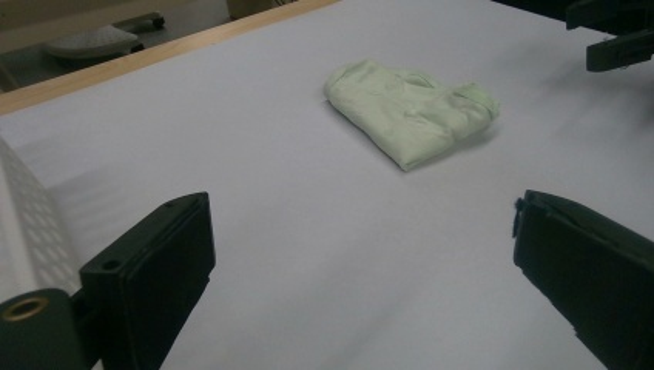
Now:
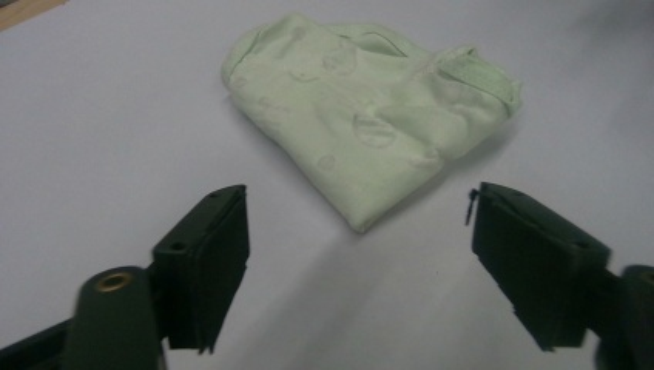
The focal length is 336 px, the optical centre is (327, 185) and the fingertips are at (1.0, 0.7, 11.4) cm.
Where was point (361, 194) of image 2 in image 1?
[408, 148]
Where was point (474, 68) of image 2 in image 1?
[473, 91]
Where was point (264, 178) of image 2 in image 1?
[347, 142]
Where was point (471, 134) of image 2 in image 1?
[470, 125]
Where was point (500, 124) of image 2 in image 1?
[486, 121]
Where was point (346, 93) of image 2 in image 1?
[399, 102]
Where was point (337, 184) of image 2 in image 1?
[394, 142]
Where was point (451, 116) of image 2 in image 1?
[459, 113]
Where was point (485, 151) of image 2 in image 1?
[477, 142]
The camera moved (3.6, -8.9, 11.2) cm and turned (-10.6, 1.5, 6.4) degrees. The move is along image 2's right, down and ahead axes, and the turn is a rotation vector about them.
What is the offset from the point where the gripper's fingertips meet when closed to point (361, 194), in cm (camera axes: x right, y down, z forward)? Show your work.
In image 1: (408, 148)
Lens distortion: small
With the camera's turn undone = (408, 148) rotated by (10.6, -1.5, -6.4) degrees = (394, 75)
Parallax in y = 75 - 194 = -119 px
Pixels from centre = 75 - 185 = -110 px
Depth = (focal length * move down - pixels from centre * move ahead) / parallax = (336 * (-8.9) - (-110) * 11.2) / (-119) = (-2990.4 - (-1232)) / (-119) = -1758.4 / (-119) = 14.8 cm
Right of the camera = (x - centre x) * depth / focal length = (361 - 327) * 14.8 / 336 = 1.5 cm
Down from the camera = (y - centre y) * depth / focal length = (194 - 185) * 14.8 / 336 = 0.4 cm
From the fingertips = (right, down, depth) - fingertips = (1.5, 0.4, 14.8) - (1.0, 0.7, 11.4) = (0.5, -0.3, 3.4) cm
Would the fingertips close on that exact spot? no
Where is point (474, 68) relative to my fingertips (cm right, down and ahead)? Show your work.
In image 1: (473, 91)
Lens distortion: small
With the camera's turn undone = (473, 91) rotated by (10.6, -1.5, -6.4) degrees = (458, 4)
Parallax in y = 4 - 68 = -64 px
Pixels from centre = 4 - 185 = -181 px
Depth = (focal length * move down - pixels from centre * move ahead) / parallax = (336 * (-8.9) - (-181) * 11.2) / (-64) = (-2990.4 - (-2027.2)) / (-64) = -963.2 / (-64) = 15.1 cm
Right of the camera = (x - centre x) * depth / focal length = (474 - 327) * 15.1 / 336 = 6.6 cm
Down from the camera = (y - centre y) * depth / focal length = (68 - 185) * 15.1 / 336 = -5.3 cm
From the fingertips = (right, down, depth) - fingertips = (6.6, -5.3, 15.1) - (1.0, 0.7, 11.4) = (5.6, -6.0, 3.7) cm
Would the fingertips close on that exact spot? no
